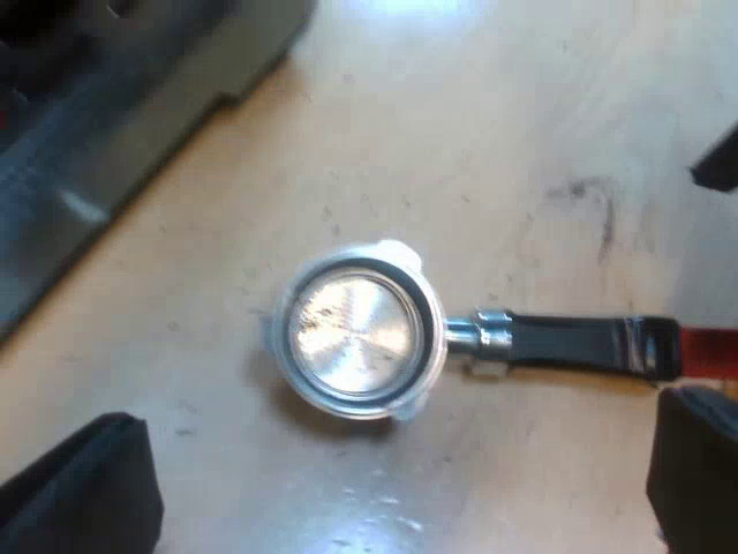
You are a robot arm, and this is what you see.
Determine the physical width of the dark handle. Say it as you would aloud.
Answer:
Two centimetres
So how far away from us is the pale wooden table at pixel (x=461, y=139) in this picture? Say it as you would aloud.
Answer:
Thirty-four centimetres
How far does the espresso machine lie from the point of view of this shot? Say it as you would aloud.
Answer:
Twenty-five centimetres
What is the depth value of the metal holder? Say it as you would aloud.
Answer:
Twenty-seven centimetres
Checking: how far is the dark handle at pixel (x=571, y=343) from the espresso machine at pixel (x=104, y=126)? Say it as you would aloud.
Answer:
Nineteen centimetres
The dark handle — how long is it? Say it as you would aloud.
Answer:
Seven centimetres
